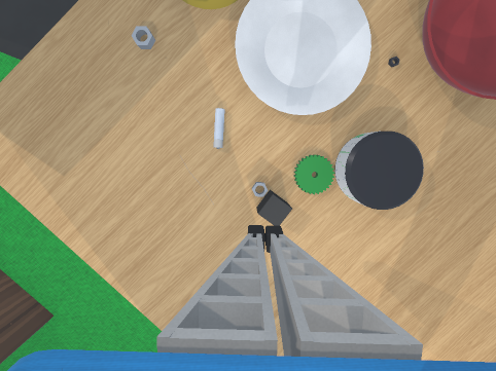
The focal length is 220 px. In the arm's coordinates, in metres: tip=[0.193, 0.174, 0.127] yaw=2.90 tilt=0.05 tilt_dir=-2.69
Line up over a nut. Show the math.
Nut: at (264, 189)
Where the gripper would land: (254, 195)
Offset right in the picture ≈ 0.011 m
Offset up in the picture ≈ 0.009 m
Picture right, in the arm's axes = (cos(yaw), sin(yaw)) = (cos(2.90), sin(2.90)) = (-0.971, 0.239)
Picture up, in the arm's axes = (-sin(yaw), cos(yaw)) = (-0.239, -0.971)
Move = offset right × picture right + offset up × picture up = 0.011 × (-0.971, 0.239) + 0.009 × (-0.239, -0.971) = (-0.013, -0.006) m
Goal = tip + move = (0.193, 0.174) + (-0.013, -0.006) = (0.180, 0.168) m
Length of the move = √((-0.013)² + (-0.006)²) = 0.014 m
Lined up to begin with (within 0.02 m)? 0.014 < 0.02, so yes
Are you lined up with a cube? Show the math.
Cube: at (274, 209)
Where the gripper would land: (254, 195)
Offset right in the picture ≈ 0.020 m
Offset up in the picture ≈ -0.009 m
Picture right, in the arm's axes = (cos(yaw), sin(yaw)) = (cos(2.90), sin(2.90)) = (-0.971, 0.239)
Picture up, in the arm's axes = (-sin(yaw), cos(yaw)) = (-0.239, -0.971)
Move = offset right × picture right + offset up × picture up = 0.020 × (-0.971, 0.239) + (-0.009) × (-0.239, -0.971) = (-0.017, 0.014) m
Goal = tip + move = (0.193, 0.174) + (-0.017, 0.014) = (0.176, 0.188) m
Length of the move = √((-0.017)² + 0.014²) = 0.022 m
Lined up (within 0.02 m)? 0.022 ≥ 0.02, so no
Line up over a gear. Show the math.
Gear: at (320, 177)
Where the gripper would land: (254, 195)
Offset right in the picture ≈ 0.076 m
Offset up in the picture ≈ 0.024 m
Picture right, in the arm's axes = (cos(yaw), sin(yaw)) = (cos(2.90), sin(2.90)) = (-0.971, 0.239)
Picture up, in the arm's axes = (-sin(yaw), cos(yaw)) = (-0.239, -0.971)
Move = offset right × picture right + offset up × picture up = 0.076 × (-0.971, 0.239) + 0.024 × (-0.239, -0.971) = (-0.080, -0.005) m
Goal = tip + move = (0.193, 0.174) + (-0.080, -0.005) = (0.113, 0.169) m
Length of the move = √((-0.080)² + (-0.005)²) = 0.080 m
Lined up to begin with (within 0.02 m)? 0.080 ≥ 0.02, so no
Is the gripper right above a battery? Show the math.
Battery: at (218, 127)
Where the gripper would land: (254, 195)
Offset right in the picture ≈ -0.042 m
Offset up in the picture ≈ 0.079 m
Picture right, in the arm's axes = (cos(yaw), sin(yaw)) = (cos(2.90), sin(2.90)) = (-0.971, 0.239)
Picture up, in the arm's axes = (-sin(yaw), cos(yaw)) = (-0.239, -0.971)
Move = offset right × picture right + offset up × picture up = -0.042 × (-0.971, 0.239) + 0.079 × (-0.239, -0.971) = (0.022, -0.087) m
Goal = tip + move = (0.193, 0.174) + (0.022, -0.087) = (0.215, 0.087) m
Length of the move = √(0.022² + (-0.087)²) = 0.090 m
Lined up (within 0.02 m)? 0.090 ≥ 0.02, so no
